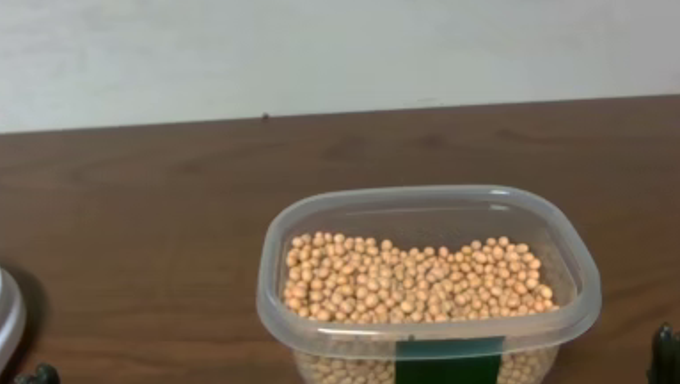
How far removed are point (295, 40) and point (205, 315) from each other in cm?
31.9

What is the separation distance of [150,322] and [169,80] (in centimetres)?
31.5

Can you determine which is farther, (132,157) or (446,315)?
(132,157)

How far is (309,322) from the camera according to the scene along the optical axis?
0.247 m

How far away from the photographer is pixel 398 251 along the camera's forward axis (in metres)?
0.317

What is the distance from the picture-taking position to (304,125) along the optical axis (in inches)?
23.55

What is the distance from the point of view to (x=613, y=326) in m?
0.335

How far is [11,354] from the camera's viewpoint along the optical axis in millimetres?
337

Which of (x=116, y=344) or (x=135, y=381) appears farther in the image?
(x=116, y=344)

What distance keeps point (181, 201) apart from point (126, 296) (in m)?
0.119

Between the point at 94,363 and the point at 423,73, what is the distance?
0.417 metres

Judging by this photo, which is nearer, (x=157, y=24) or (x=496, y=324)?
(x=496, y=324)

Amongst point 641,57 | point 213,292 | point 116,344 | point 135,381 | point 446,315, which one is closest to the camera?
point 446,315

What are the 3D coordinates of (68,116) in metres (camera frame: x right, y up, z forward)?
(-0.289, 0.080, 0.613)

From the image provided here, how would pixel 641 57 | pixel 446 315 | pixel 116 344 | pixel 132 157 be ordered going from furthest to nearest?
pixel 641 57 > pixel 132 157 > pixel 116 344 > pixel 446 315

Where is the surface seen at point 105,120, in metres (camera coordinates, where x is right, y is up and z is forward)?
(-0.250, 0.077, 0.617)

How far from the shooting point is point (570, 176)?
1.594 feet

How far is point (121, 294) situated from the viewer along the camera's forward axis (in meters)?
0.382

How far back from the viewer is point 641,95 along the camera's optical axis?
2.030ft

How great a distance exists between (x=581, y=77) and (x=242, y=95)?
35.6 cm

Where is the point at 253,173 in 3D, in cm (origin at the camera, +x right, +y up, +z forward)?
(-7.8, 1.6, 51.6)

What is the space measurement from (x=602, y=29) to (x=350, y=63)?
0.256m

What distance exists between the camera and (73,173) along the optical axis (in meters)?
0.532
